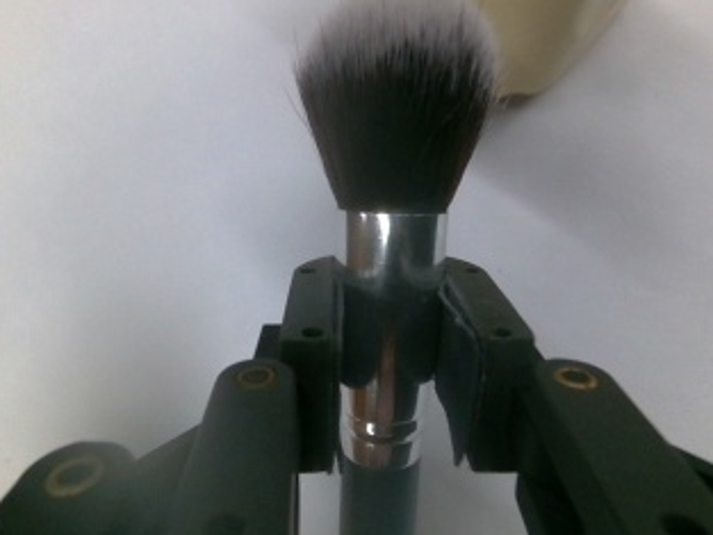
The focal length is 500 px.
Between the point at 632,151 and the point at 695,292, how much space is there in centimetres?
5.1

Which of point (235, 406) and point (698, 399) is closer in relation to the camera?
point (235, 406)

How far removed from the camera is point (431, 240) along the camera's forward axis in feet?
0.262

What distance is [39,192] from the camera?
0.587 feet

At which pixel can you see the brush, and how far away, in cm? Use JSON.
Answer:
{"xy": [392, 258], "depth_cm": 8.0}

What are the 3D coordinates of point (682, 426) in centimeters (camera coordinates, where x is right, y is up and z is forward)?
(9.6, -4.7, 14.8)

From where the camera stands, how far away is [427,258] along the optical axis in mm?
82

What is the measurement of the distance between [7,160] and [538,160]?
19.6cm

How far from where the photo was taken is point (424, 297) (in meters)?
0.085

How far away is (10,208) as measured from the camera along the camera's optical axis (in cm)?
17.8

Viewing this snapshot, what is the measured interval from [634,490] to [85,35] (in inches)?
9.11

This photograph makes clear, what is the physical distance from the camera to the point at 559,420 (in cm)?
6.2

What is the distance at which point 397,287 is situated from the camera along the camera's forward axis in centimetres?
8.2

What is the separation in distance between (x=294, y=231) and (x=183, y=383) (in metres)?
0.063

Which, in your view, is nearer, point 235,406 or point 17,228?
point 235,406

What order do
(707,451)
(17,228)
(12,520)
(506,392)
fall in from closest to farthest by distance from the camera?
(12,520), (506,392), (707,451), (17,228)

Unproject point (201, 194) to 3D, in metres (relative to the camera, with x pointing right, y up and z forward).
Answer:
(-0.056, 0.026, 0.175)

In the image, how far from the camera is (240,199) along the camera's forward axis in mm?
174
